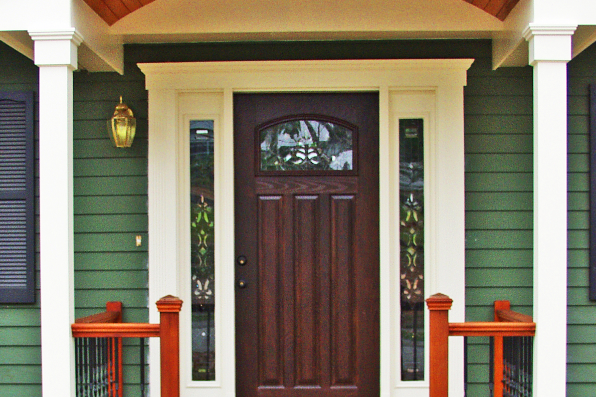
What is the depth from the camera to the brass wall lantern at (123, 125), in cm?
517.6
